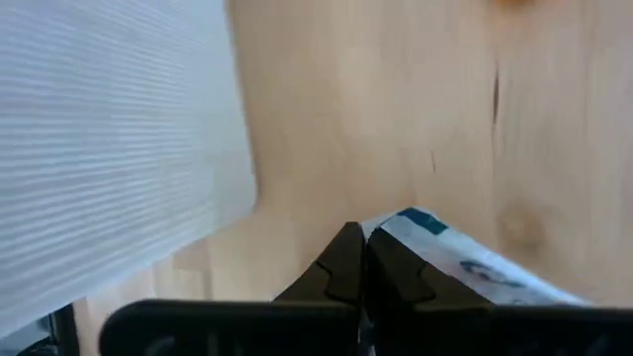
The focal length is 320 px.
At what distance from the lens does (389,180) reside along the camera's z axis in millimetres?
221

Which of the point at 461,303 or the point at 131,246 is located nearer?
the point at 461,303

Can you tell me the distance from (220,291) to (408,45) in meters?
0.252

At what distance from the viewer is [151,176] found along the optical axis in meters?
0.176

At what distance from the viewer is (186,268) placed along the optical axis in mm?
302

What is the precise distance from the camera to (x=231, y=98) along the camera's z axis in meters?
0.256

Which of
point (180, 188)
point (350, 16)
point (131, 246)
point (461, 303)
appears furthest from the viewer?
point (350, 16)

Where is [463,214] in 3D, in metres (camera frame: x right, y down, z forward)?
(0.092, 0.021, 0.204)

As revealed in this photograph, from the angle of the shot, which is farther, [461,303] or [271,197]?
[271,197]

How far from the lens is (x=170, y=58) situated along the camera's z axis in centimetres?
19.9

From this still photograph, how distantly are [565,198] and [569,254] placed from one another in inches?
1.30

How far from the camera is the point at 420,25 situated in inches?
7.99

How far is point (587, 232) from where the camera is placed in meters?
0.180

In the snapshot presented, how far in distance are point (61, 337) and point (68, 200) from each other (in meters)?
0.354

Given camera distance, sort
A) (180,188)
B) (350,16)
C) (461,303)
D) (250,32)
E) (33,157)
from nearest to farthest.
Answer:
(461,303) < (33,157) < (180,188) < (350,16) < (250,32)

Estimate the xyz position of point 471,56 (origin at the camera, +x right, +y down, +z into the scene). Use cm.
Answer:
(9.3, -7.6, 19.4)

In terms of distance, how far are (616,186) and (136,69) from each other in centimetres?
27.0

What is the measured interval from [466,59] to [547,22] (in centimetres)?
4.4

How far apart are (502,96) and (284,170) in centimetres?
15.6

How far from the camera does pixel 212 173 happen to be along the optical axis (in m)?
0.225

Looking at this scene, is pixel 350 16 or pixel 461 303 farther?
pixel 350 16

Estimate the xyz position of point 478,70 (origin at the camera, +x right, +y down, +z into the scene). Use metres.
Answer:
(0.097, -0.067, 0.193)

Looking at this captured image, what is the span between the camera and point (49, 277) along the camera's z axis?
0.123 meters
